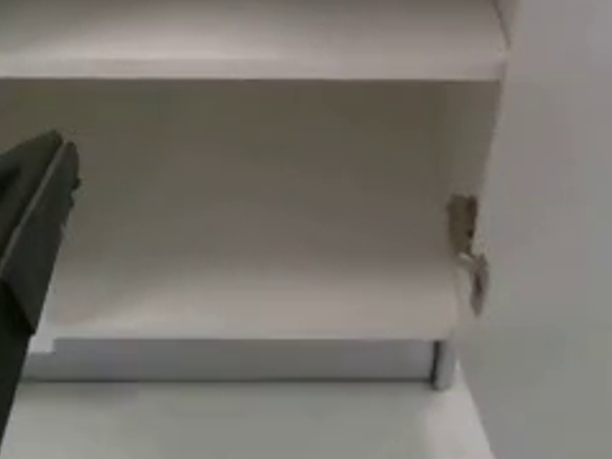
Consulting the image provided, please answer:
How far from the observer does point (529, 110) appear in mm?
536

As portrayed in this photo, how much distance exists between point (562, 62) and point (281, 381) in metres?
0.466

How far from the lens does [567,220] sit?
49.4 cm

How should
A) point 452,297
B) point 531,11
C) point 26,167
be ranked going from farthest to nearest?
point 452,297 > point 531,11 > point 26,167

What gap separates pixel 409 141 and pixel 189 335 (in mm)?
306

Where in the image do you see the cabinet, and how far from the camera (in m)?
[215,49], 0.563 m

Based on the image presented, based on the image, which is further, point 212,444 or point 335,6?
point 212,444

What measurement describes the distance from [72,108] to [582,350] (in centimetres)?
61.8

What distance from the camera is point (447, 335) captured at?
0.757 m

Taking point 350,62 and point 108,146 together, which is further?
point 108,146

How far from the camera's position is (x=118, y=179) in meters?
0.852

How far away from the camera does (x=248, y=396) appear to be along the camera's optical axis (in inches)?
32.44

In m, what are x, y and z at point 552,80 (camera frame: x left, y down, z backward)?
(-0.147, -0.089, -0.492)

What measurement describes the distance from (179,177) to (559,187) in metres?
0.452

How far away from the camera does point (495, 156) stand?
2.025 feet

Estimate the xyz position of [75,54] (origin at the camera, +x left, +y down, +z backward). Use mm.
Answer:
(155, -117, -560)

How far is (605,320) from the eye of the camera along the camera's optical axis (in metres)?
0.457

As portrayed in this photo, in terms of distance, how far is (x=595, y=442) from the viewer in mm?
492
